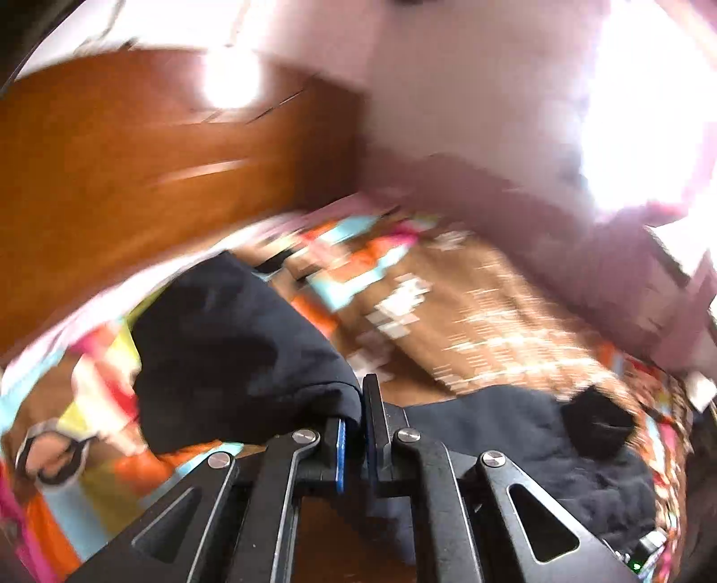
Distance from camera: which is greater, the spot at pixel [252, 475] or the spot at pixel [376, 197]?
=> the spot at pixel [376, 197]
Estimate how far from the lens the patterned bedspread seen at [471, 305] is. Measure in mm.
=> 619 millimetres
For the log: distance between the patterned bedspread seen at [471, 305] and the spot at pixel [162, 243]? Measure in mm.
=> 718 millimetres
